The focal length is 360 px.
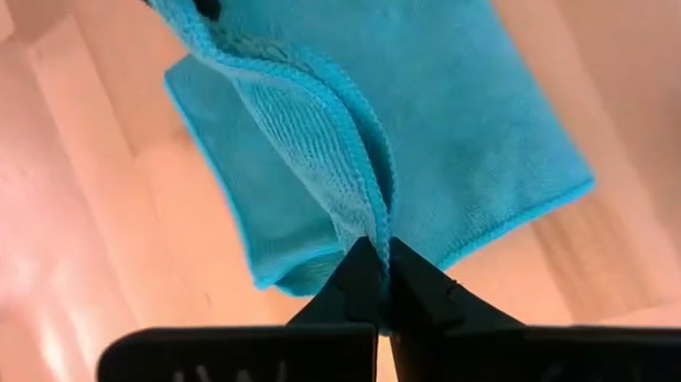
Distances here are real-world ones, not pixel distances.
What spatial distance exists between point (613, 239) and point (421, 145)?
93 millimetres

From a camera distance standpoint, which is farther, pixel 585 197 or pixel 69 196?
pixel 69 196

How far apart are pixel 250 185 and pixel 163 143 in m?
0.064

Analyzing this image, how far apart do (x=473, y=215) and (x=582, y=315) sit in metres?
0.066

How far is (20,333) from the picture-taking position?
0.801 feet

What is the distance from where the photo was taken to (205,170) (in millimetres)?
201

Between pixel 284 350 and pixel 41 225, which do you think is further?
pixel 41 225

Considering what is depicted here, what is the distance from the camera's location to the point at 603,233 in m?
0.155

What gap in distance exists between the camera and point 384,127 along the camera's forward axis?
17.2cm

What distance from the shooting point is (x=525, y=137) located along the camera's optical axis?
15.9 centimetres

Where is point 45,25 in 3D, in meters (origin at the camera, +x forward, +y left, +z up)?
(0.223, 0.185, 0.104)

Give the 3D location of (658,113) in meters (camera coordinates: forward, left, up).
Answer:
(0.148, -0.134, 0.032)

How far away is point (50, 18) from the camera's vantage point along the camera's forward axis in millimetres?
222

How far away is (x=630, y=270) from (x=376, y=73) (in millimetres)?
144

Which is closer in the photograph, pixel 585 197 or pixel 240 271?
pixel 585 197

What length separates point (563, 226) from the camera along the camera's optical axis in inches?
6.25

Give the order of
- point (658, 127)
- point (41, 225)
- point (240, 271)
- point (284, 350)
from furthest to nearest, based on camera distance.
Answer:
point (41, 225), point (240, 271), point (658, 127), point (284, 350)

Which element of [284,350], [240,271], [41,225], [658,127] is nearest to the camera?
[284,350]

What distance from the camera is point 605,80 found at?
0.152 meters

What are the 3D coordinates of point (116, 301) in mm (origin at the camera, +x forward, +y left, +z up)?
(222, 142, -70)

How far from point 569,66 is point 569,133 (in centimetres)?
2.9

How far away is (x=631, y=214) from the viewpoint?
0.152m

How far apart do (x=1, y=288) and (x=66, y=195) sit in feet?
0.299
